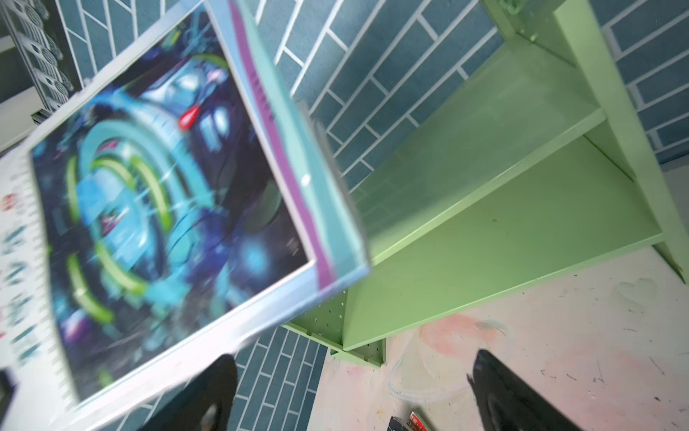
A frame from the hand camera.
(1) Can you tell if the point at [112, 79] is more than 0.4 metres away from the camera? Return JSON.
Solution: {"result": false}
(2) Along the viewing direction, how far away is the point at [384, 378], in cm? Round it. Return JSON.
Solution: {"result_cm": 54}
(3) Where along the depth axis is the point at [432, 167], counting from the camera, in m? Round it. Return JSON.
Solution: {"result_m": 0.29}
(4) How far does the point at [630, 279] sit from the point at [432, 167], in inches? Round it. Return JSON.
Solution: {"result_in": 12}
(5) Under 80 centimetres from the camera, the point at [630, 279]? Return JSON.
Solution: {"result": true}
